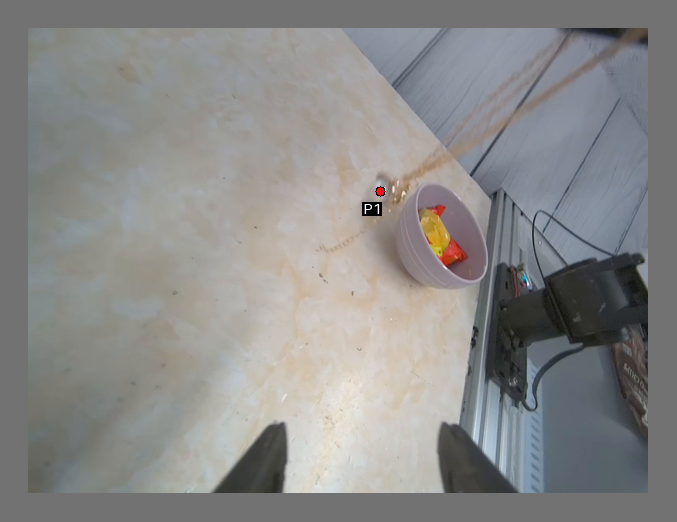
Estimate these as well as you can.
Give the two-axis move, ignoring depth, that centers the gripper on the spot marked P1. 0.035 metres to the right and 0.028 metres up.
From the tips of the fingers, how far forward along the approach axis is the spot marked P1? 0.291 metres.
